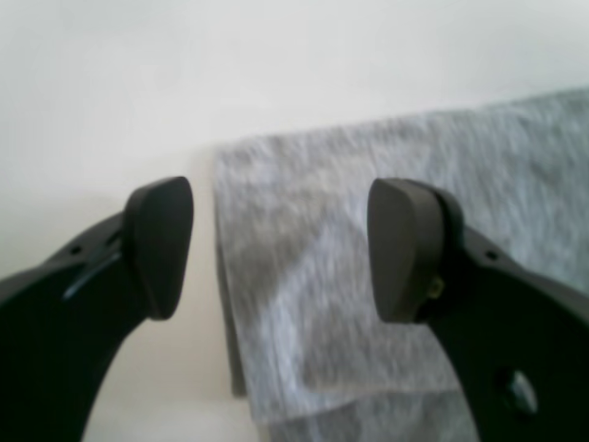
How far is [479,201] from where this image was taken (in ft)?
0.479

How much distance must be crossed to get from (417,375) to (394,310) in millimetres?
74

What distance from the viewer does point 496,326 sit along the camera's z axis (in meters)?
0.068

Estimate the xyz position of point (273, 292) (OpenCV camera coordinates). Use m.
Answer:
(-0.009, 0.031, 0.143)

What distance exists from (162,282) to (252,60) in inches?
4.37

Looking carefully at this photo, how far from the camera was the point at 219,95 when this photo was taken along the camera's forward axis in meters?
0.152

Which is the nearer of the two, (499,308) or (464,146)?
(499,308)

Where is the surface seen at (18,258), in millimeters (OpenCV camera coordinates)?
(-133, 18, 155)

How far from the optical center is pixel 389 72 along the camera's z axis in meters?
0.149

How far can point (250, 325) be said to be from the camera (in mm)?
142

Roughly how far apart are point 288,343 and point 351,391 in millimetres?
33

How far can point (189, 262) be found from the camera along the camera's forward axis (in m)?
0.151

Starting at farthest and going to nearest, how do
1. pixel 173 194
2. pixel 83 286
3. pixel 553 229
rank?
pixel 553 229, pixel 173 194, pixel 83 286

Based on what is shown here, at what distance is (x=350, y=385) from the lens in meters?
0.141

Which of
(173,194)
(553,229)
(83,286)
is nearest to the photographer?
(83,286)

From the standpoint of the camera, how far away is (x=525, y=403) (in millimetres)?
65

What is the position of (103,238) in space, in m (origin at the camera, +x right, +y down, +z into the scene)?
(-0.045, 0.004, 0.077)

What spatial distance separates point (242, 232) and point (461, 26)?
0.132 metres

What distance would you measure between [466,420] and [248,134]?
156 millimetres

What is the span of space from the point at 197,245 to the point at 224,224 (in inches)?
0.63

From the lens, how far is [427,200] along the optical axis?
77 mm

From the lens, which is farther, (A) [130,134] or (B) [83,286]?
(A) [130,134]
